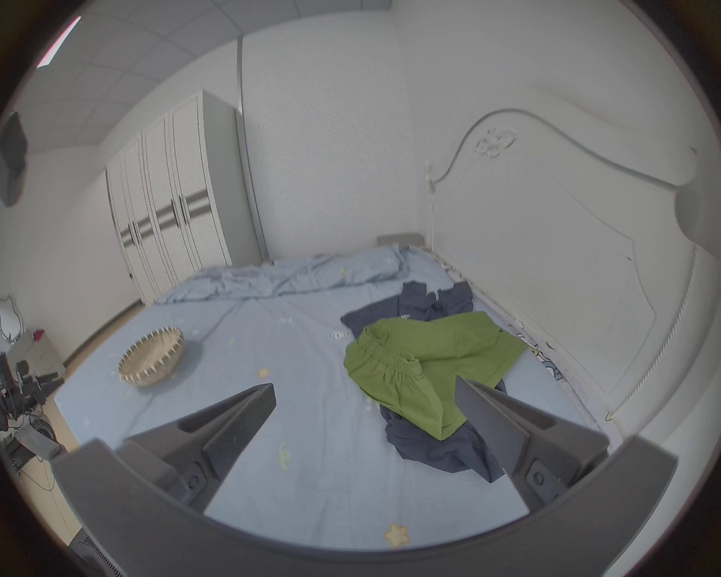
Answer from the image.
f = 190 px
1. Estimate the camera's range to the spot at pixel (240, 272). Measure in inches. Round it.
It's roughly 44 in from the lens.
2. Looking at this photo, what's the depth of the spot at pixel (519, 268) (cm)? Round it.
It's about 47 cm away.
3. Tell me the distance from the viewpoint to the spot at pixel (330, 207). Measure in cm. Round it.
Looks like 171 cm.
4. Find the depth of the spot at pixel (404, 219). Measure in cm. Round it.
Estimated at 175 cm.
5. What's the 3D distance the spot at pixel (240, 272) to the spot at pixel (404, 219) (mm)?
Straight line: 1453 mm.
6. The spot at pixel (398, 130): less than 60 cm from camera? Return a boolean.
false
